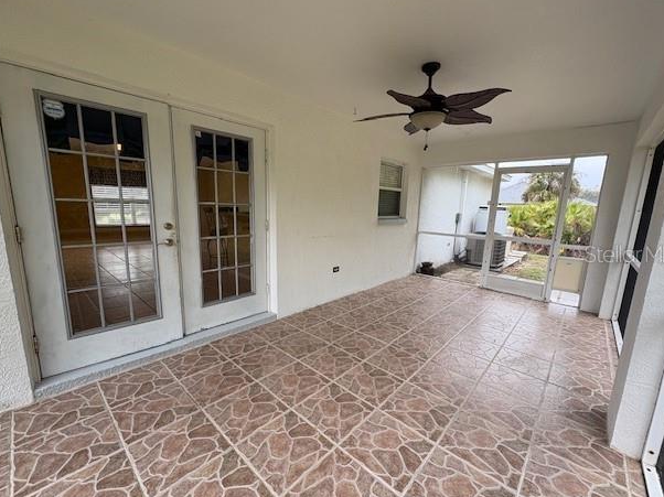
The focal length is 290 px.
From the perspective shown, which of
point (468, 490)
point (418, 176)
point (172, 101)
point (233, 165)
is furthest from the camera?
point (418, 176)

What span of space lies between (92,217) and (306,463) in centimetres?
217

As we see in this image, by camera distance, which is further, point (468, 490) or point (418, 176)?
point (418, 176)

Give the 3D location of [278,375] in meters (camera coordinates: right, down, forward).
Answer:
(-0.41, 0.99, 2.22)

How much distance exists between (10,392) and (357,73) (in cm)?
338

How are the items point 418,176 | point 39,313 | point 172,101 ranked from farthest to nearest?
point 418,176 → point 172,101 → point 39,313

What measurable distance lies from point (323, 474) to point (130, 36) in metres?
3.04

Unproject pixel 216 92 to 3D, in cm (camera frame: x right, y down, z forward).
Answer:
(-100, -136, 253)

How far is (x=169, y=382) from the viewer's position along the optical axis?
209cm

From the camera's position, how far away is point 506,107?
3.16m

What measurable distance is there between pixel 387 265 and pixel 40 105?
4.36 metres

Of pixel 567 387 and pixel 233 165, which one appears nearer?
pixel 567 387

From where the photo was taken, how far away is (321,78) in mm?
2675

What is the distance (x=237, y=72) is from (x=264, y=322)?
246 centimetres

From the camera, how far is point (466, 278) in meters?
5.52

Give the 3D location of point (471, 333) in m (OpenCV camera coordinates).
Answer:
(1.50, 0.92, 3.04)

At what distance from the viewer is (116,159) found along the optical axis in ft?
6.98

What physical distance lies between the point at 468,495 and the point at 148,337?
2487mm

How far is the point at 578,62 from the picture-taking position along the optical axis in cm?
219

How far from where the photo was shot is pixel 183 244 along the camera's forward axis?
253 cm

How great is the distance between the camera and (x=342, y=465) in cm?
146

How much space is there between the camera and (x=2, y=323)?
171 cm

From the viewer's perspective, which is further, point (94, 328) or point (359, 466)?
point (94, 328)
